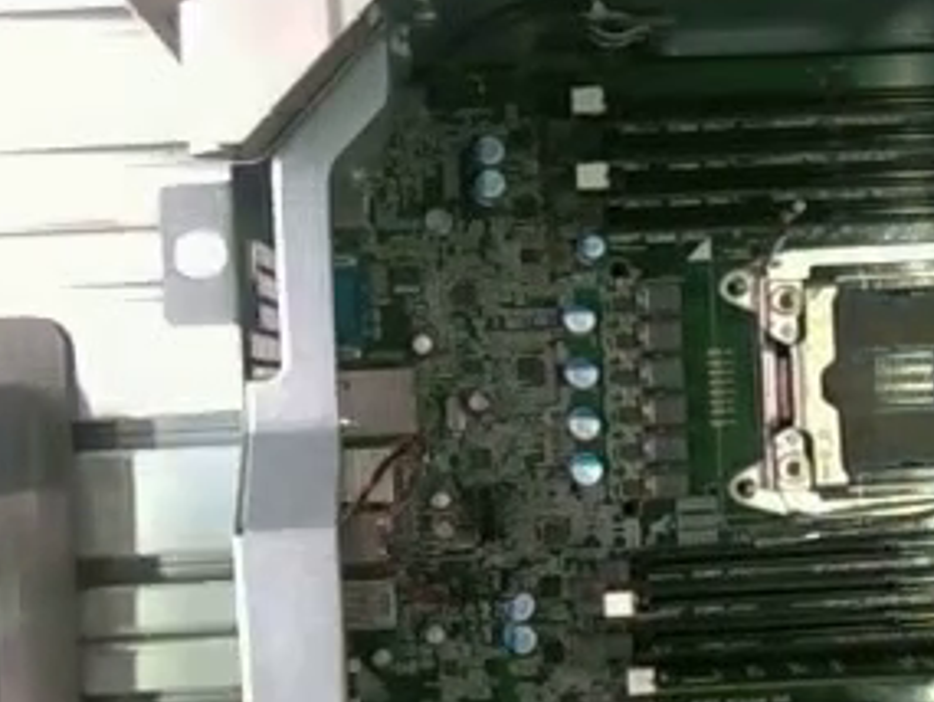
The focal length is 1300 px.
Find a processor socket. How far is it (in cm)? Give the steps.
Position in the image: (902, 349)
Edges: (899, 243), (909, 512)
Size in pixels = sqrt((909 - 899)**2 + (512 - 243)**2) = 269 px
Physical size ~ 7.5 cm
Distance = focal length * physical size / size in pixels = 1300 * 7.5 / 269 = 36.2 cm
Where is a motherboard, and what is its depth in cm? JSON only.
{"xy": [866, 487], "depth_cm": 36.0}
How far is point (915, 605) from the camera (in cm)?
36.2
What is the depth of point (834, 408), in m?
0.358
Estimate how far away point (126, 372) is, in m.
0.374
